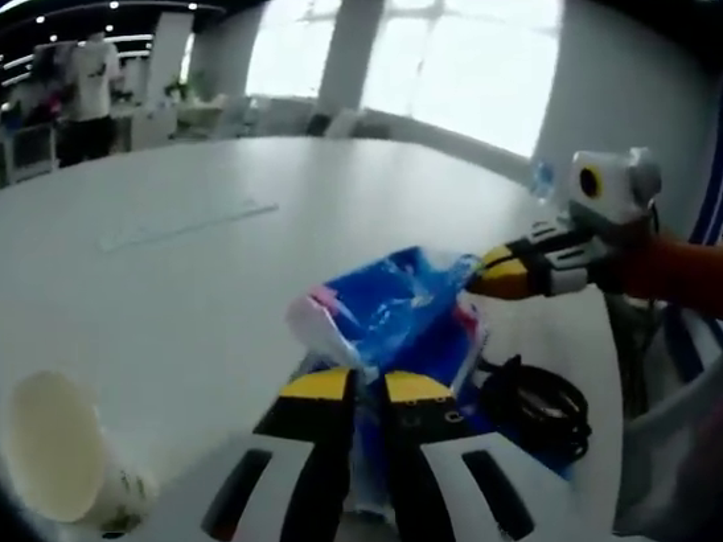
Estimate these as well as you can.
camera-nearest of the white table near (194,296) and the blue plastic tissue pack near (393,312) = the blue plastic tissue pack
foreground pick, the spot at pixel (376,131) vs the spot at pixel (176,69) = the spot at pixel (376,131)
the spot at pixel (562,66) camera depth = 1.30 metres
